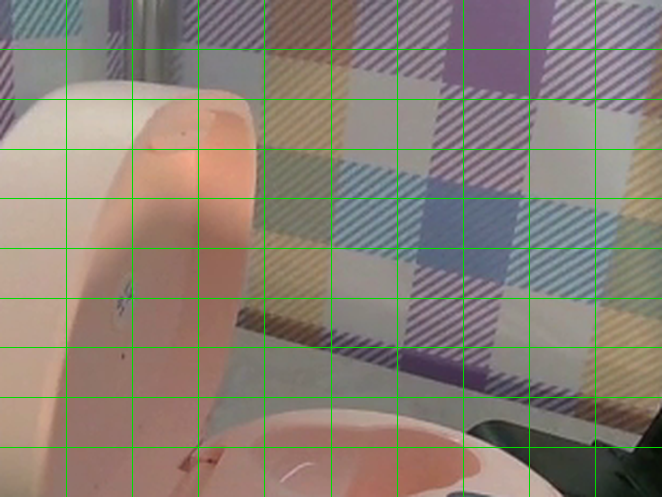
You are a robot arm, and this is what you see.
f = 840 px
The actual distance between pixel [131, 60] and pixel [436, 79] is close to 30.2 cm.
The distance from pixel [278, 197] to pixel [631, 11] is 37.2 cm.
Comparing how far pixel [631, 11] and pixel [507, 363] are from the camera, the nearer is pixel [631, 11].
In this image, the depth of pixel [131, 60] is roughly 83.3 cm.
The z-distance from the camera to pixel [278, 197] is 85.1 cm.
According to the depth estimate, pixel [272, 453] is 8.9 cm from the camera.
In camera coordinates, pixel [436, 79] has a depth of 76.0 cm.
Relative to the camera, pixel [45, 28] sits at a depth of 72.3 cm.
